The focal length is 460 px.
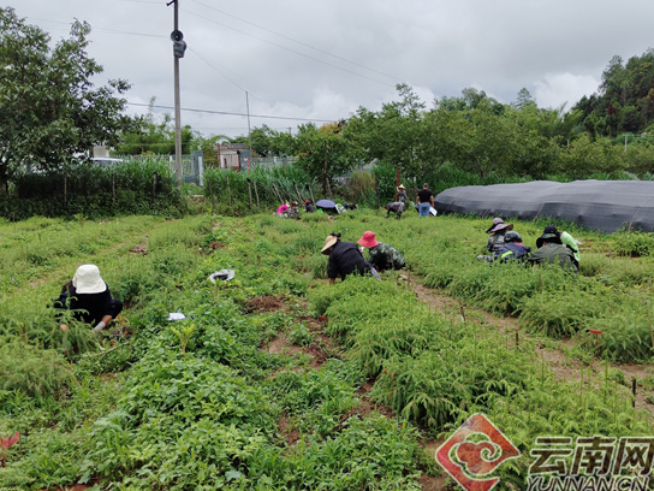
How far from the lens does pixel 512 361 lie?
12.1 feet

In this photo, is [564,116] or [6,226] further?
[564,116]

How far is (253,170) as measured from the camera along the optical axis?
19968mm

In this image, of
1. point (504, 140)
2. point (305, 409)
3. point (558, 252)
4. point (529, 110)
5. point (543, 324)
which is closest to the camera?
point (305, 409)

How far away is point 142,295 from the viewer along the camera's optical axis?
6.23 m

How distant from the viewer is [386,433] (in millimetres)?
3070

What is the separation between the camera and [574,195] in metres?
12.8

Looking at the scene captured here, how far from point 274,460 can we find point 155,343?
196 centimetres

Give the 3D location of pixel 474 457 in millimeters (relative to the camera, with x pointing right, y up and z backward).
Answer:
(884, -1274, -2733)

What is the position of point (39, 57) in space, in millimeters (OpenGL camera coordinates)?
(-9445, 6172, -14929)

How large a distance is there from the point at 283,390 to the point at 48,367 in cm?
195

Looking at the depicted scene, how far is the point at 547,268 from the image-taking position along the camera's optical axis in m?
6.13

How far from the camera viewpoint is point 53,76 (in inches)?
597

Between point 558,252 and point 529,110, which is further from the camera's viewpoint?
point 529,110

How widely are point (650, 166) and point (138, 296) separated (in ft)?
117

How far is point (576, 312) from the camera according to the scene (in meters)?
5.03

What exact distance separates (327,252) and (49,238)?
22.2 feet

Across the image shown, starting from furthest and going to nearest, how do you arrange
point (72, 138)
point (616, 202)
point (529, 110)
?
1. point (529, 110)
2. point (72, 138)
3. point (616, 202)

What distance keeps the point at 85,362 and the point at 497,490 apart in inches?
145

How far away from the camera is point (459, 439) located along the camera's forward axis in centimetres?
289

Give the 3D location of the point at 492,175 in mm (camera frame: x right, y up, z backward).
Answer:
(8584, 3654, -23641)

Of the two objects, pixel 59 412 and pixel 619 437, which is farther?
pixel 59 412

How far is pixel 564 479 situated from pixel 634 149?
35073 mm
